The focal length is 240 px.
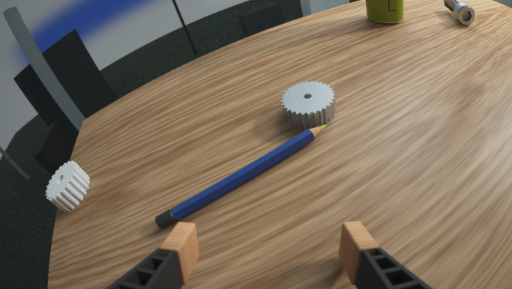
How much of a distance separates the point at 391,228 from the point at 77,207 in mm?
244

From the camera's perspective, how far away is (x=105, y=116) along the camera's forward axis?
0.926 ft

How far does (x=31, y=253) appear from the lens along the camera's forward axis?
119.9 cm

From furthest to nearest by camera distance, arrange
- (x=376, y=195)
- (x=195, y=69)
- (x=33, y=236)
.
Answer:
(x=33, y=236) > (x=195, y=69) > (x=376, y=195)

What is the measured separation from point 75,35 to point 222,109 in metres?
2.498

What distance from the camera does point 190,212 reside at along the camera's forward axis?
14.2cm

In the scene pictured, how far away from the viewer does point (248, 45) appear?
30.0 cm

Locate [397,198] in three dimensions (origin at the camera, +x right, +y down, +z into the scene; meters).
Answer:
(0.077, 0.031, 0.115)

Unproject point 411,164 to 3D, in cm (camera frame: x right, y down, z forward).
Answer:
(9.4, 1.3, 12.6)

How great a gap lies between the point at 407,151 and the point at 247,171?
0.102m

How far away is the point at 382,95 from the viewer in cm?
17.3

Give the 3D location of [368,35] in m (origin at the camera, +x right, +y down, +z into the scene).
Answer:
(0.134, -0.127, 0.245)

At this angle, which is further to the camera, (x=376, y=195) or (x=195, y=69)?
(x=195, y=69)

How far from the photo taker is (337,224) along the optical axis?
0.117m

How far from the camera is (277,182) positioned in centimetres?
14.7

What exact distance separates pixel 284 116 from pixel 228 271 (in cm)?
11.8

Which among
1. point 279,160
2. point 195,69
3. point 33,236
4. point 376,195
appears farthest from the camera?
point 33,236

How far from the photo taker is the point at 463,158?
0.114m

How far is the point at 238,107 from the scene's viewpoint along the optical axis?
210 mm

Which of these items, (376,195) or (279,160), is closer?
(376,195)

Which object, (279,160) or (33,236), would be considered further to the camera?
(33,236)

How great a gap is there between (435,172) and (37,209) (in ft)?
8.566

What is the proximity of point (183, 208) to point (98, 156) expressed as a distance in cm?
15.1
